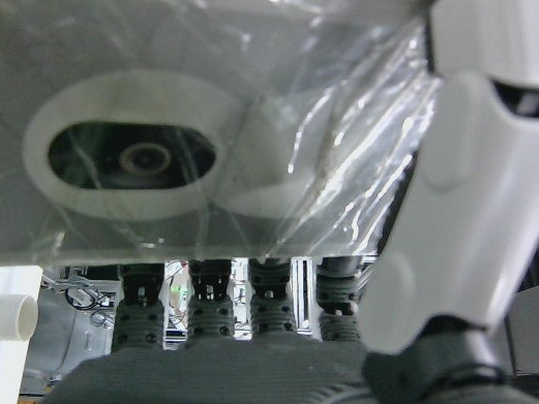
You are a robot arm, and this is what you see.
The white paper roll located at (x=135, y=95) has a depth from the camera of 9.6 cm.
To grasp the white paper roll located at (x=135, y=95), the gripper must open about 4.3 cm.
